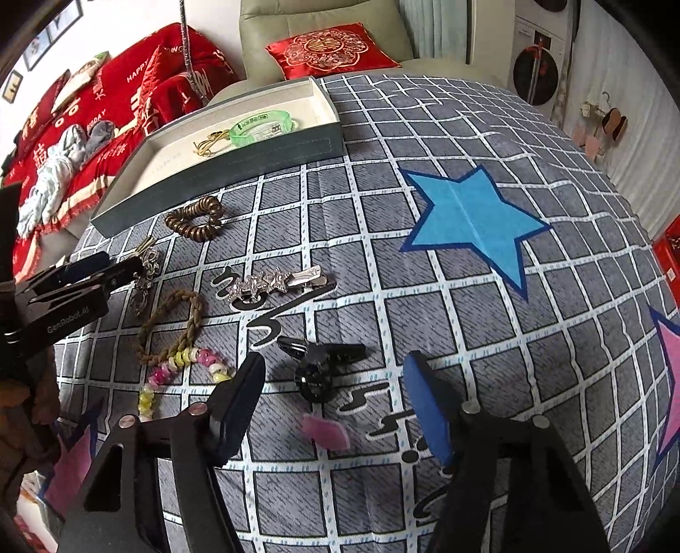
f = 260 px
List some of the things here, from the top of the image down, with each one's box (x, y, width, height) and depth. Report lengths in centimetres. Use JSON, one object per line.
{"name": "gray shallow box", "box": [91, 77, 253, 160], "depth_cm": 25.9}
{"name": "green bracelet", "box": [229, 110, 65, 38], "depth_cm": 27.1}
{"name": "gold hair clip", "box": [193, 130, 37, 27], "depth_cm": 26.2}
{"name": "brown braided hair tie", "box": [164, 196, 60, 46], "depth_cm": 18.3}
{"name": "silver hair clip", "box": [211, 265, 117, 38], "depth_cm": 15.0}
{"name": "brown braided hair tie", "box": [135, 289, 68, 78], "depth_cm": 14.0}
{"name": "black hair claw clip", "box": [277, 336, 89, 67], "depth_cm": 11.4}
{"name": "colorful beaded bracelet", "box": [138, 347, 97, 75], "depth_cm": 12.9}

